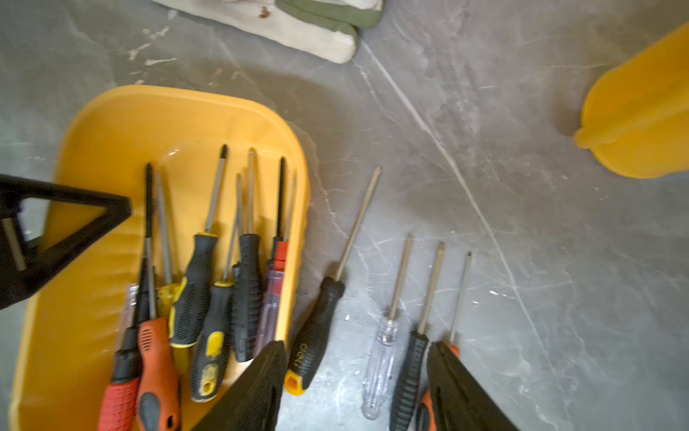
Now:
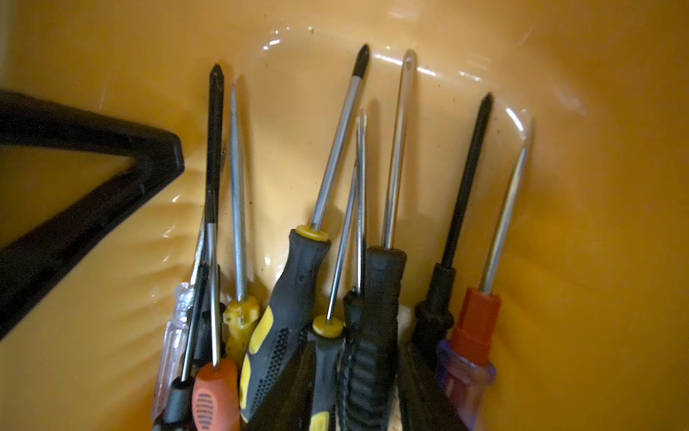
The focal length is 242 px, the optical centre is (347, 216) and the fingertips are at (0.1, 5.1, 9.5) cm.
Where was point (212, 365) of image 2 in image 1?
[150, 318]
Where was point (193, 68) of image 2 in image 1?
[135, 165]
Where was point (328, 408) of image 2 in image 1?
[222, 330]
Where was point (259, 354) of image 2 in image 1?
[179, 300]
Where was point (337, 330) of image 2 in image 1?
[229, 284]
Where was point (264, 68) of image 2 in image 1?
[173, 162]
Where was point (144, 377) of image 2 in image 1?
[107, 345]
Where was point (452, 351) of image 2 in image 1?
[272, 270]
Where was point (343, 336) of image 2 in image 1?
[229, 285]
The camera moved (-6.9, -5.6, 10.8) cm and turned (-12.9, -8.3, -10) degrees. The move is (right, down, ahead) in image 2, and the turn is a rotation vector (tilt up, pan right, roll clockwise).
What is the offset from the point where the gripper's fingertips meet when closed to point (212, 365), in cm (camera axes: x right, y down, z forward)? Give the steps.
Same point in image 1: (150, 318)
Lens distortion: small
Corrected for the turn = (150, 318) rotated by (12.9, 8.3, 10) degrees = (202, 225)
Parallax in y = 225 - 365 = -140 px
Pixels from centre = 225 - 216 = 9 px
Depth = (focal length · move down - pixels from centre · move ahead) / parallax = (242 · (-5.6) - 9 · 10.8) / (-140) = (-1355.2 - 97.2) / (-140) = -1452.4 / (-140) = 10.4 cm
Right of the camera ≈ -5.8 cm
Down from the camera ≈ 6.0 cm
From the fingertips = (right, down, depth) - fingertips = (-5.8, 6.0, 10.4) - (0.1, 5.1, 9.5) = (-5.9, 0.9, 0.9) cm
Would closing now pinch that exact spot? no
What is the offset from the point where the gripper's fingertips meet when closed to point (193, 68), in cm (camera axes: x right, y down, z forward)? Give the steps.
Same point in image 1: (135, 165)
Lens distortion: small
Corrected for the turn = (135, 165) rotated by (12.9, 8.3, 10) degrees = (191, 80)
Parallax in y = 80 - 68 = 12 px
Pixels from centre = 80 - 216 = -136 px
Depth = (focal length · move down - pixels from centre · move ahead) / parallax = (242 · (-5.6) - (-136) · 10.8) / 12 = (-1355.2 - (-1468.8)) / 12 = 113.6 / 12 = 9.5 cm
Right of the camera ≈ -6.1 cm
Down from the camera ≈ -5.4 cm
From the fingertips = (right, down, depth) - fingertips = (-6.1, -5.4, 9.5) - (0.1, 5.1, 9.5) = (-6.2, -10.5, 0.0) cm
Would closing now pinch that exact spot? no
